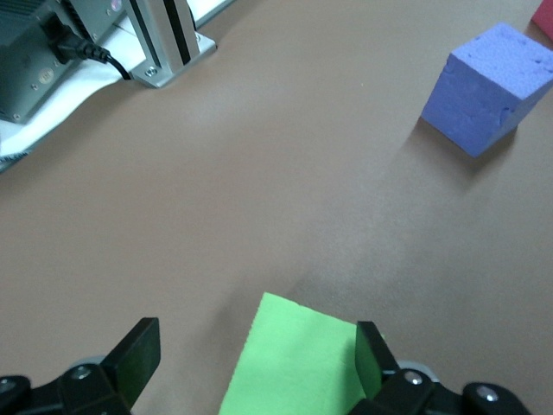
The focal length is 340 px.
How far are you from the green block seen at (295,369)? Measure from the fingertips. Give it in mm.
26

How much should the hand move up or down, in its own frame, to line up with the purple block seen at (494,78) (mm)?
147 up

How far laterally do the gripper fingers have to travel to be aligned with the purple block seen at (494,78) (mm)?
158 right

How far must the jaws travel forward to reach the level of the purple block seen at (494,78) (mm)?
76

